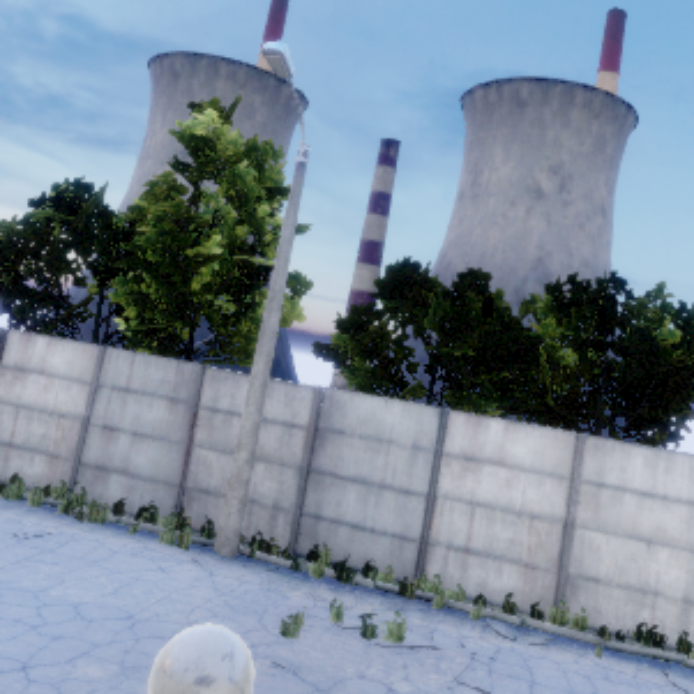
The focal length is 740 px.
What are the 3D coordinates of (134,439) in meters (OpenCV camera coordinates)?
(-4.99, 2.11, 18.41)

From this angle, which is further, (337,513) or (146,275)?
(146,275)

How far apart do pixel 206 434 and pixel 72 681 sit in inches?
322

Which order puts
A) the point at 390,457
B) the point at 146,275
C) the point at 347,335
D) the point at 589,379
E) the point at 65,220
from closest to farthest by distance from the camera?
the point at 390,457
the point at 146,275
the point at 347,335
the point at 589,379
the point at 65,220

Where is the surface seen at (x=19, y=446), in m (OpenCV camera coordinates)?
(-8.03, 2.35, 19.36)

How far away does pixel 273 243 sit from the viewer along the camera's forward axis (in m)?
20.5

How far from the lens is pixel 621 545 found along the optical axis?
14893 millimetres

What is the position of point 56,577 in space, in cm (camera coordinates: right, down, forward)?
(-483, 381, 1335)

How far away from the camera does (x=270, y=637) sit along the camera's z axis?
39.8ft

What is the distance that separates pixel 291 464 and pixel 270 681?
671cm

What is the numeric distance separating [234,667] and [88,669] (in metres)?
8.87

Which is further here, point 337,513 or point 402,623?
point 337,513

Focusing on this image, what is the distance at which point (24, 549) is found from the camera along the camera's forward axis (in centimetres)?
1455

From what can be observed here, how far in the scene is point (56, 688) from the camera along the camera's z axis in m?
9.56

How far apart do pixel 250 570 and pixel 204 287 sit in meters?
7.17

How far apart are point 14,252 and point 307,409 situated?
12040 millimetres

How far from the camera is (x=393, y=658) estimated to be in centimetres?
1195

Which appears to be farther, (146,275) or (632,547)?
(146,275)

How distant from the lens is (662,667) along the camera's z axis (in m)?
13.5

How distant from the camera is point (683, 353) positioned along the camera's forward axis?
63.8ft

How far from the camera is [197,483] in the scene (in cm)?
1775

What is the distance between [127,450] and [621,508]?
1133 cm

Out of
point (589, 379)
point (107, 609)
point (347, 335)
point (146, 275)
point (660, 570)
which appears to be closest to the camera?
point (107, 609)
